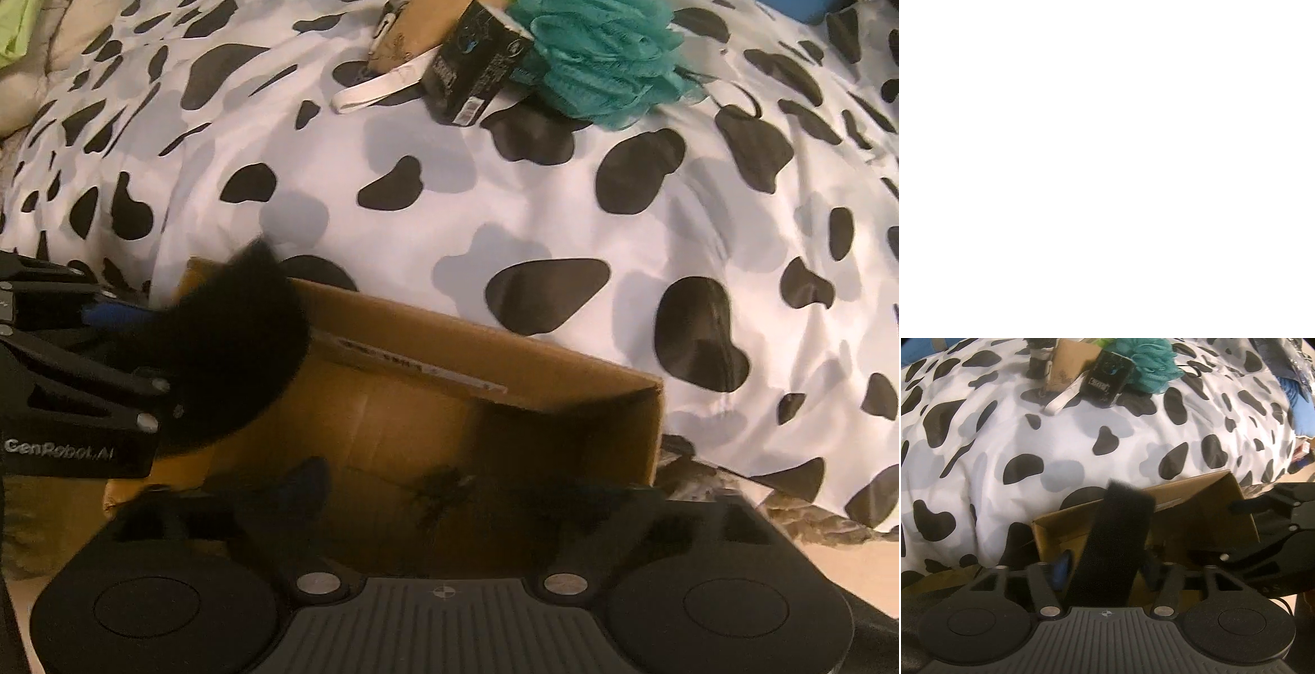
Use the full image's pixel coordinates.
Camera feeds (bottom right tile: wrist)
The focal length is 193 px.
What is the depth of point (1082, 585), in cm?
11.5
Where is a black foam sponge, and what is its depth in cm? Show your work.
Location: (1118, 540)
Edge pixels: (1085, 541), (1141, 562)
Span in the image = √((1141 − 1085)² + (562 − 541)²) = 60 px
True span ≈ 4.0 cm
Depth = focal length × true span / span in the image = 193 × 4.0 / 60 = 12.9 cm
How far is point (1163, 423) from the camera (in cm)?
25.1
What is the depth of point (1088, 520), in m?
0.218
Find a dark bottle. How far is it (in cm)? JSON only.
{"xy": [1038, 361], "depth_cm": 21.8}
